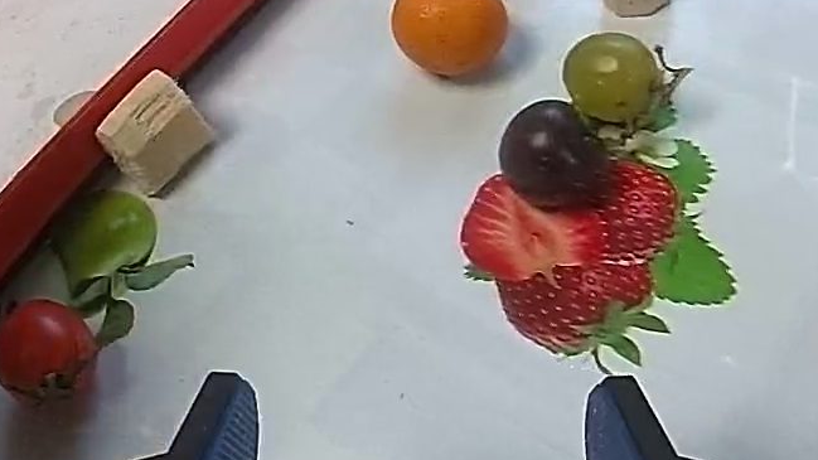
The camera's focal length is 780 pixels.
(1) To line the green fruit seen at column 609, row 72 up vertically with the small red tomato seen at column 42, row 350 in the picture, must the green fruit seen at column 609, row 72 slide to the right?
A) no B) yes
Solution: A
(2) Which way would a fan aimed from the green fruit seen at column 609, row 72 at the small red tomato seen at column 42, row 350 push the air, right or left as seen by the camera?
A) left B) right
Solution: A
